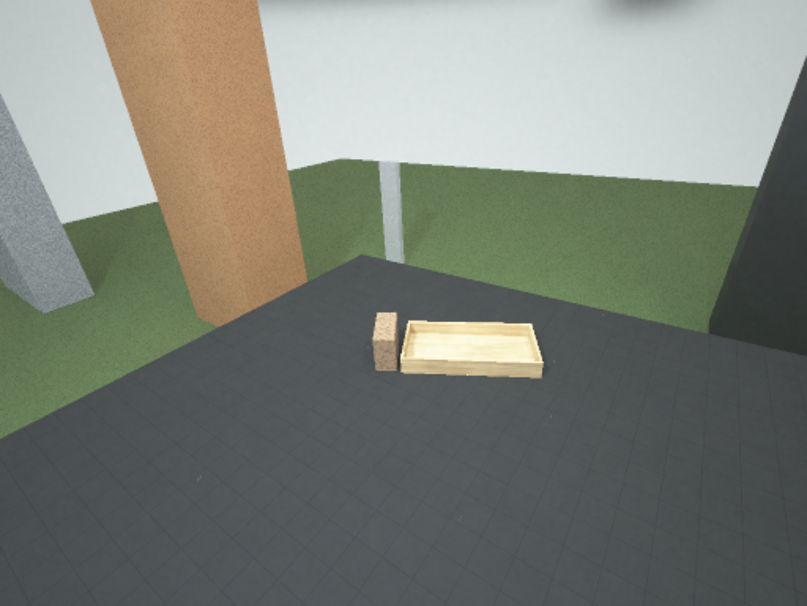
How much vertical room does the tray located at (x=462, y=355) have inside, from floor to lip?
approximately 1.8 centimeters

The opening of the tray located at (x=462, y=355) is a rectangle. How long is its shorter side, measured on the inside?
approximately 7.9 centimeters

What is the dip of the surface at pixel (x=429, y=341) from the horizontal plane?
approximately 1°

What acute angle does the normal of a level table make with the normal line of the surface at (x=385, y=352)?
approximately 90°

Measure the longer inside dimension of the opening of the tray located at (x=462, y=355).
approximately 15.7 centimeters

